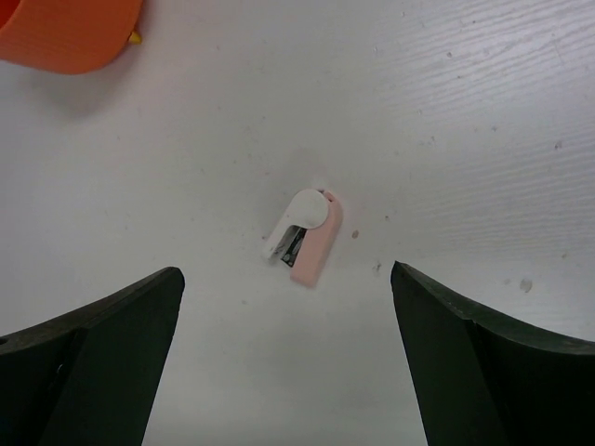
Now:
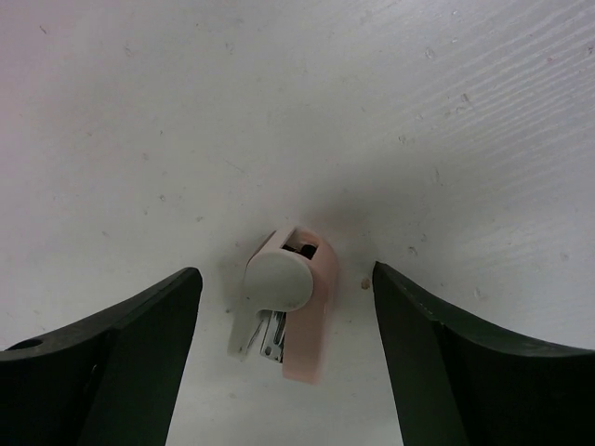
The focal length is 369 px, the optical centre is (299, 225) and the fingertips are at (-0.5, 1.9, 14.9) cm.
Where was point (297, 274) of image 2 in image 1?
[320, 206]
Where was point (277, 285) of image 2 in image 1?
[307, 210]
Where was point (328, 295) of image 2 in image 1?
[333, 230]
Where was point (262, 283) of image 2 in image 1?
[299, 207]
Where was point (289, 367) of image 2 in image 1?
[296, 271]
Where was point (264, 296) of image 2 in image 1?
[297, 216]
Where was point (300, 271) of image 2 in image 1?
[323, 204]
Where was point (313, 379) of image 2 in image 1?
[312, 285]
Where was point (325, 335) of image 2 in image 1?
[328, 258]
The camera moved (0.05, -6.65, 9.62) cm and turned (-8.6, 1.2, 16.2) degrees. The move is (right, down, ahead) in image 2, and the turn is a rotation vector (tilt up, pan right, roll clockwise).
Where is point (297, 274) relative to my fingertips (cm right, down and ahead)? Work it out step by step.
In image 1: (320, 206)
Lens distortion: small
Corrected for the turn = (320, 206) rotated by (8.6, -1.2, -16.2) degrees = (299, 146)
Shift in y = 146 - 274 = -128 px
Pixels from centre = 146 - 225 = -79 px
Depth = (focal length * move down - pixels from centre * move ahead) / shift = (369 * (-6.65) - (-79) * 9.62) / (-128) = (-2453.85 - (-759.98)) / (-128) = -1693.87 / (-128) = 13.2 cm
Right of the camera = (x - centre x) * depth / focal length = (297 - 299) * 13.2 / 369 = -0.1 cm
Down from the camera = (y - centre y) * depth / focal length = (274 - 225) * 13.2 / 369 = 1.8 cm
Offset = (right, down, depth) - fingertips = (-0.1, 1.8, 13.2) - (-0.5, 1.9, 14.9) = (0.4, -0.1, -1.7) cm
Is that point where the fingertips would close? maybe
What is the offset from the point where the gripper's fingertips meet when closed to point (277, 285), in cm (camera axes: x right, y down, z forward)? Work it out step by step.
In image 1: (307, 210)
Lens distortion: small
Corrected for the turn = (307, 210) rotated by (8.6, -1.2, -16.2) degrees = (287, 154)
Shift in y = 154 - 285 = -131 px
Pixels from centre = 154 - 225 = -71 px
Depth = (focal length * move down - pixels from centre * move ahead) / shift = (369 * (-6.65) - (-71) * 9.62) / (-131) = (-2453.85 - (-683.02)) / (-131) = -1770.83 / (-131) = 13.5 cm
Right of the camera = (x - centre x) * depth / focal length = (277 - 299) * 13.5 / 369 = -0.8 cm
Down from the camera = (y - centre y) * depth / focal length = (285 - 225) * 13.5 / 369 = 2.2 cm
Offset = (right, down, depth) - fingertips = (-0.8, 2.2, 13.5) - (-0.5, 1.9, 14.9) = (-0.3, 0.3, -1.4) cm
Is that point where the fingertips would close? yes
